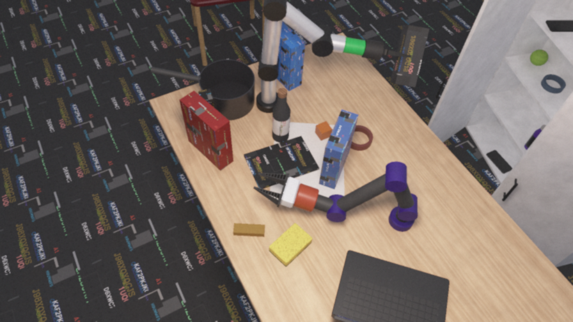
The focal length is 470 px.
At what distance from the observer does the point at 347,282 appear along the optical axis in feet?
4.444

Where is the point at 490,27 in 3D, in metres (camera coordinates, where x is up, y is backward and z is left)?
(0.534, -1.857, -0.814)

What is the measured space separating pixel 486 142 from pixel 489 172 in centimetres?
19.9

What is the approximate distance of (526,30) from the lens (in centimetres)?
211.4

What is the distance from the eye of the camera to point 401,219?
55.66 inches

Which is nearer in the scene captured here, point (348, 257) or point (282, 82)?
point (348, 257)

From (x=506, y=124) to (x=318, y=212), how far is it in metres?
1.352

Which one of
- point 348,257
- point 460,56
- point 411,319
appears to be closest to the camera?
point 411,319

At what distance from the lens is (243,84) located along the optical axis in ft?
5.876

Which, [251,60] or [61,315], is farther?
[251,60]

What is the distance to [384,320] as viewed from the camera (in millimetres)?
1296

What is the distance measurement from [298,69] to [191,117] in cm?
47.3

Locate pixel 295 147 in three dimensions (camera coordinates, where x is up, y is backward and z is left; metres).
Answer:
(0.046, -1.626, -0.030)

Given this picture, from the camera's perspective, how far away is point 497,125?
267.3 cm

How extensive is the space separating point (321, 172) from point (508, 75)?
1.410 metres

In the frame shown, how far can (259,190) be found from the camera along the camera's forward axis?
139.1cm

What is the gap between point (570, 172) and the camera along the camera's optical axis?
165.9 cm
